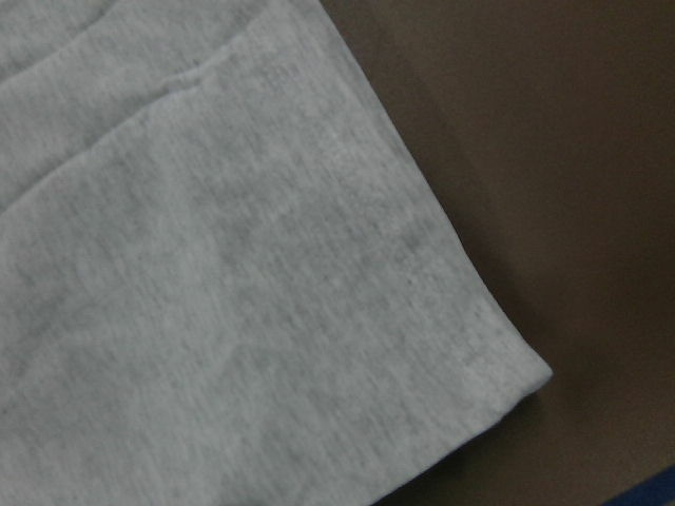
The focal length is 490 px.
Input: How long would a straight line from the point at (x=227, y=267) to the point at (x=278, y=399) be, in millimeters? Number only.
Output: 46
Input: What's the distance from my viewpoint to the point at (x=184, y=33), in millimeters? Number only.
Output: 168
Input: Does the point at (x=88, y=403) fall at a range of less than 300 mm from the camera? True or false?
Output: True
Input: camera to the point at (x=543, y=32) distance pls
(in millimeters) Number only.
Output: 162
